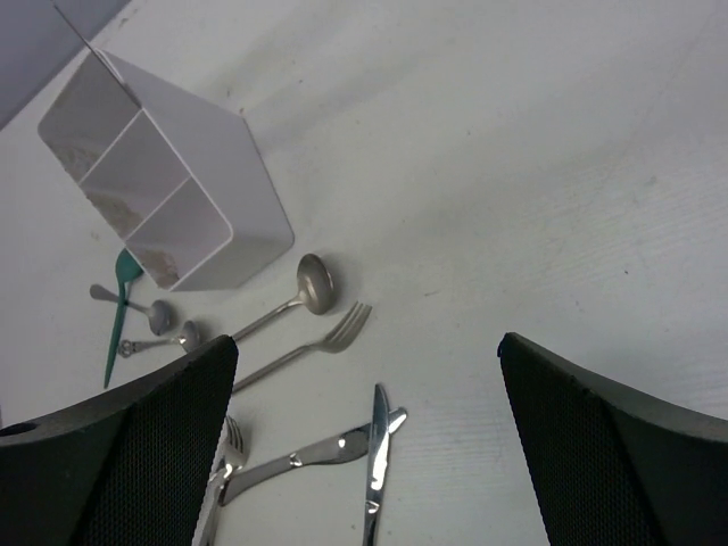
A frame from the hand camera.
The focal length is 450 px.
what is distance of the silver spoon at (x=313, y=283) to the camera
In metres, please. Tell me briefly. Roughly 0.344 meters.
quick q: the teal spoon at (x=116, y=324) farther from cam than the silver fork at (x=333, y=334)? Yes.
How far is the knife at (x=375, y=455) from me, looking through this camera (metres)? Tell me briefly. Depth: 0.336 meters.
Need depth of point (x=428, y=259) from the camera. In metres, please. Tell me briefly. It's roughly 0.322 meters from the lens.
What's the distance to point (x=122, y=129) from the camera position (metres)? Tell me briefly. The camera is 0.342 meters from point (x=122, y=129).
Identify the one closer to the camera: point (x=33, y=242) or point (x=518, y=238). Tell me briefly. Point (x=518, y=238).
